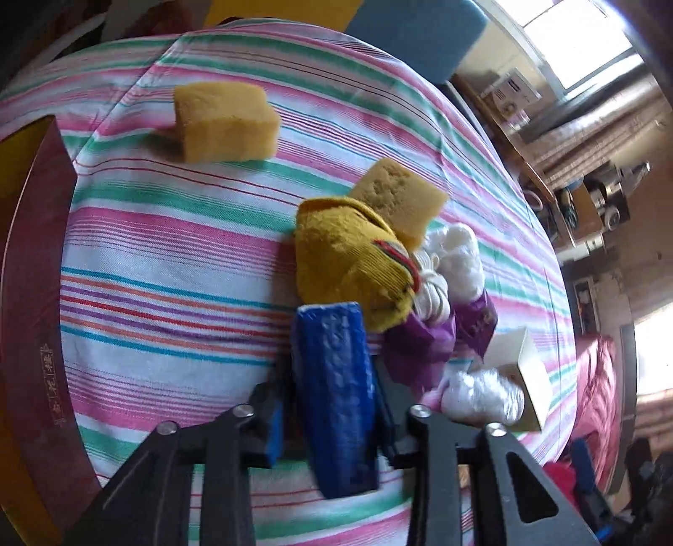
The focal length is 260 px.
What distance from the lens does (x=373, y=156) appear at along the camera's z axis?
219mm

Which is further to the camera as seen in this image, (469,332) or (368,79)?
(368,79)

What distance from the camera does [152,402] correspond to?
3.62 inches

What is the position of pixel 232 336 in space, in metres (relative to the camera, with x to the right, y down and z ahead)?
(-0.049, 0.022, 0.122)

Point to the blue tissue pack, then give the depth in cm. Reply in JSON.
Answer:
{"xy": [335, 403], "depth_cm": 8.6}

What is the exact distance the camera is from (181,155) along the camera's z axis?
131 millimetres

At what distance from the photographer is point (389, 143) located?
23.8 cm

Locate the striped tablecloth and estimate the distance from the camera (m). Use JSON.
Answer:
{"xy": [168, 261], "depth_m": 0.115}

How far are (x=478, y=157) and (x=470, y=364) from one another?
1.094ft

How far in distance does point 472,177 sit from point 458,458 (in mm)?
382

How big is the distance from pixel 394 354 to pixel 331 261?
64 mm

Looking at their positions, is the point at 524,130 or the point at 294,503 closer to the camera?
the point at 294,503

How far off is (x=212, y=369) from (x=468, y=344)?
0.188 m

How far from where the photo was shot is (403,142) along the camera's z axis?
25.0 cm

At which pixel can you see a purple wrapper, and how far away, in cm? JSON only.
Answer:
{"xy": [421, 349], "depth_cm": 13.5}

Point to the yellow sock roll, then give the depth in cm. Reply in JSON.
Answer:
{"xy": [349, 261], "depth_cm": 11.6}

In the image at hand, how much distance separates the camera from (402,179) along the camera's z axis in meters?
0.170

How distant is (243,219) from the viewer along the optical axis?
0.469ft

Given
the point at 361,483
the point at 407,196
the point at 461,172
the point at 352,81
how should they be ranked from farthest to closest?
the point at 461,172
the point at 352,81
the point at 407,196
the point at 361,483

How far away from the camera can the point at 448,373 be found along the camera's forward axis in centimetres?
18.5

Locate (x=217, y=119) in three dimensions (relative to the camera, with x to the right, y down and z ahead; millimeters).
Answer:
(-65, -100, 114)
